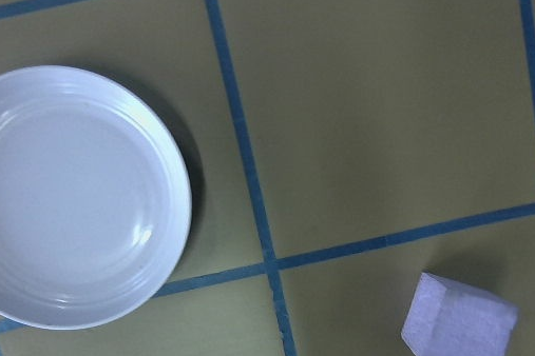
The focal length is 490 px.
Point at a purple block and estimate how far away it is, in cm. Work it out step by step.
Position in the image: (459, 324)
Edge pixels: (409, 311), (506, 343)
Apparent size = √((506 − 409)² + (343 − 311)²) = 102 px
Actual size ≈ 7.8 cm
Depth = focal length × actual size / apparent size = 490 × 7.8 / 102 = 37.5 cm
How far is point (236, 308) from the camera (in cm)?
40.5
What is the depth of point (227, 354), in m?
0.410
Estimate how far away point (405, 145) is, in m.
0.393
